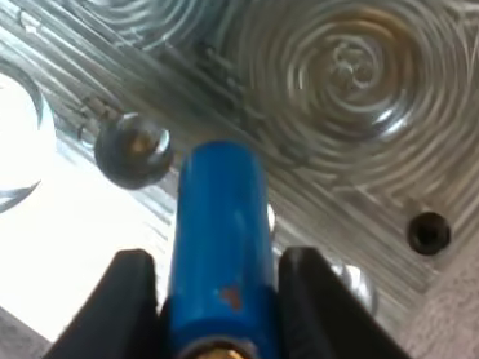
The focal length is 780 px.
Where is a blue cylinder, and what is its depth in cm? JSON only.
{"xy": [221, 295], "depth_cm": 10.3}
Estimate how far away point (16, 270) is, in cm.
18.8
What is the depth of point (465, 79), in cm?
18.1
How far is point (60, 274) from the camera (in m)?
0.19
